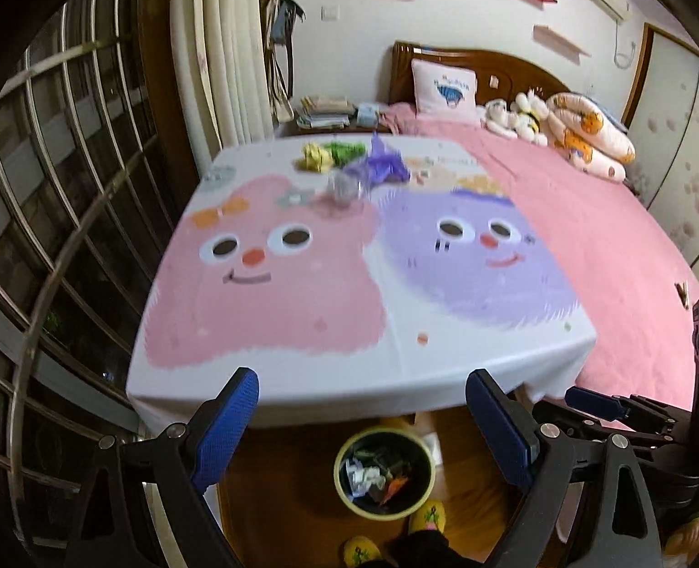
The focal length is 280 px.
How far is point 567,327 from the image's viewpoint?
324 mm

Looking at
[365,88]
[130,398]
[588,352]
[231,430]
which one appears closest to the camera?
[231,430]

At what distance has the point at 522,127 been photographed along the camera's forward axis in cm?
124.7

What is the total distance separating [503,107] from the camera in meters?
1.301

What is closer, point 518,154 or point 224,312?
point 224,312

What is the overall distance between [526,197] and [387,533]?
4.000 feet

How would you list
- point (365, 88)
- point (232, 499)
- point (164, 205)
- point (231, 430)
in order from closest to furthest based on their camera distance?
point (231, 430) < point (232, 499) < point (164, 205) < point (365, 88)

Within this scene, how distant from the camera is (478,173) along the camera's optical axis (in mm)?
603

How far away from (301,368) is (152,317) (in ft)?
0.779

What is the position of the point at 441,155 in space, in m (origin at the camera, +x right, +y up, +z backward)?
(0.234, 0.335, -0.648)

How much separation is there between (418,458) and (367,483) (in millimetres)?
170

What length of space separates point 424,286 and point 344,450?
455mm

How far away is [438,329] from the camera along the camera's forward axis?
12.85 inches

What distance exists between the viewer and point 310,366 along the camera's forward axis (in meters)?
0.296

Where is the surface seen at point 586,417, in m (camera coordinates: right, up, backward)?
(0.150, -0.083, -0.115)

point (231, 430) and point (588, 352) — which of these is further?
point (588, 352)

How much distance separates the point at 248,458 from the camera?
75.6 centimetres

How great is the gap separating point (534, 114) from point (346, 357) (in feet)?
6.333

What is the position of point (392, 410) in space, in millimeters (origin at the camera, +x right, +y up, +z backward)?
(55, -165, -339)

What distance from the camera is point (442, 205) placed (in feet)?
1.617

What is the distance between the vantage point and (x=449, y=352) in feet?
1.004

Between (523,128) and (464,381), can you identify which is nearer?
(464,381)

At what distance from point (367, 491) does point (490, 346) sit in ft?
2.042
